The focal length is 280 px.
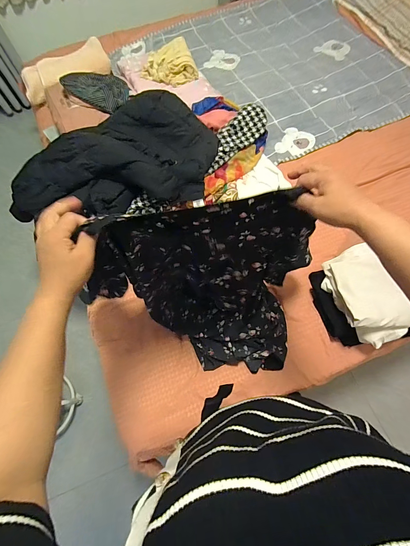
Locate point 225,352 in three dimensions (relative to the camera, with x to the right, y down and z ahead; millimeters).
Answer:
(56, 221, 769)

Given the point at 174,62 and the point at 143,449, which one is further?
the point at 174,62

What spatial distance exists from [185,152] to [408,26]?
4.731ft

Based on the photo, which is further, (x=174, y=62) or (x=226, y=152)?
(x=174, y=62)

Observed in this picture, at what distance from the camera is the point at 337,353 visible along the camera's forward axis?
80.8 centimetres

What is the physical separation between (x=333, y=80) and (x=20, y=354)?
1.650 metres

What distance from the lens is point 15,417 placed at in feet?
0.872

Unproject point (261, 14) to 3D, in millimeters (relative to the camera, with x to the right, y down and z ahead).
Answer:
(309, -1414, 1515)

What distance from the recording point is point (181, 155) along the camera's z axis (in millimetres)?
965

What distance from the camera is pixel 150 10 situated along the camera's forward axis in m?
1.938

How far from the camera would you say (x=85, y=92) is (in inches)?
39.80

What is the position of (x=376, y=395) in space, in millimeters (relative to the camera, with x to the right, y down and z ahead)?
(735, 524, 1190)

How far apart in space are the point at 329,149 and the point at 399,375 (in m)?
0.963

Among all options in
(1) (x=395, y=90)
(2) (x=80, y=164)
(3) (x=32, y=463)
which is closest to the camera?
(3) (x=32, y=463)

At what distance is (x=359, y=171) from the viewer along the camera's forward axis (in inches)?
43.03

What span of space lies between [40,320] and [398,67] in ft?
6.066

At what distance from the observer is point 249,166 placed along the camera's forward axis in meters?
1.027

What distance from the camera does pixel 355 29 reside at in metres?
1.466

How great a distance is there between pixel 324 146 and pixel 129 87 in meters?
0.812

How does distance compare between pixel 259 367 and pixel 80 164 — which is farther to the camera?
pixel 80 164

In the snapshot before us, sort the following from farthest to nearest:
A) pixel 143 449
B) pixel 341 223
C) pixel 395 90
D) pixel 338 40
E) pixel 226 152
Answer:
pixel 338 40 > pixel 395 90 > pixel 226 152 > pixel 143 449 > pixel 341 223

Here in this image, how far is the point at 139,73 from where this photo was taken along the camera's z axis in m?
1.133

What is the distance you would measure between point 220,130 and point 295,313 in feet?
2.276
